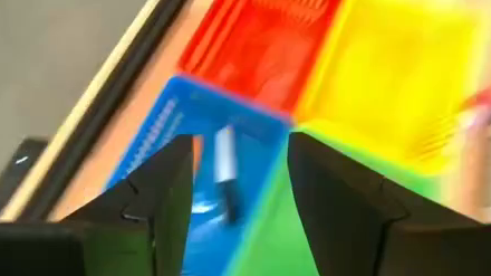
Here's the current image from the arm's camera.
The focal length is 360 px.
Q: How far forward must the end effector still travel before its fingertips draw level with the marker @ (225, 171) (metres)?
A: About 0.186 m along the axis.
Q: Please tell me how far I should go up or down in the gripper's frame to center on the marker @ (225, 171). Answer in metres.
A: For the arm to point straight at the marker @ (225, 171), its up/down shift in gripper coordinates is 0.127 m down.
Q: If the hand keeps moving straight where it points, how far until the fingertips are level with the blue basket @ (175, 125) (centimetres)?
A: 22.2 cm forward.
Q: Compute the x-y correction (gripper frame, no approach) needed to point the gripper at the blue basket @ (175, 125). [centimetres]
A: Move the gripper 4.5 cm left and 9.9 cm down.
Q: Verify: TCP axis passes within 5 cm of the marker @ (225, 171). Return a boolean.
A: False
